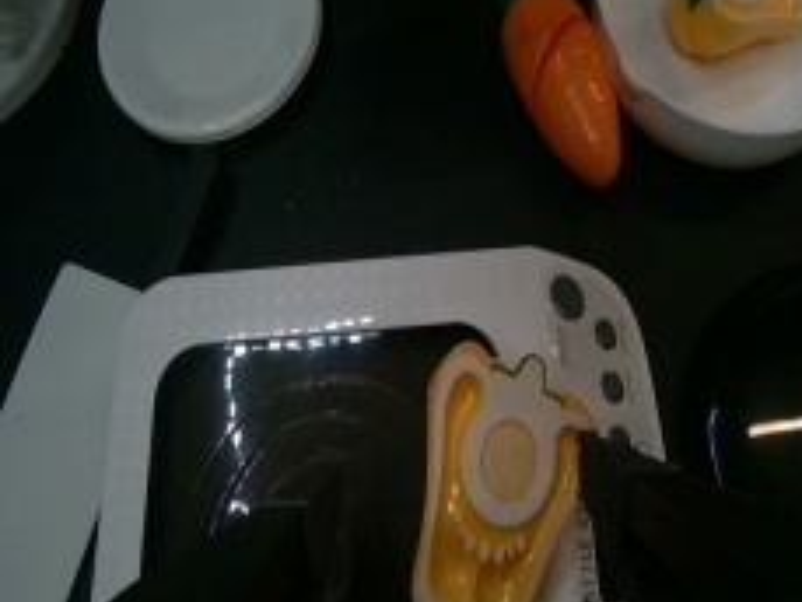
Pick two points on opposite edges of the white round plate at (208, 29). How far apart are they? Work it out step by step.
True span ≈ 10.5 cm
Edge pixels: (99, 38), (316, 38)
Span in pixels = 316 - 99 = 217 px
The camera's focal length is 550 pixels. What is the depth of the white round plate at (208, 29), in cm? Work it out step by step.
Distance = focal length * true span / span in pixels = 550 * 10.5 / 217 = 26.6 cm
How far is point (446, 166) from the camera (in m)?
0.251
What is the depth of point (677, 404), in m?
0.218
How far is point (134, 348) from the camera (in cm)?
19.3
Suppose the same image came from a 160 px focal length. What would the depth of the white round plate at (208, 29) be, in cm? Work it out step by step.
Distance = focal length * true span / span in pixels = 160 * 10.5 / 217 = 7.7 cm
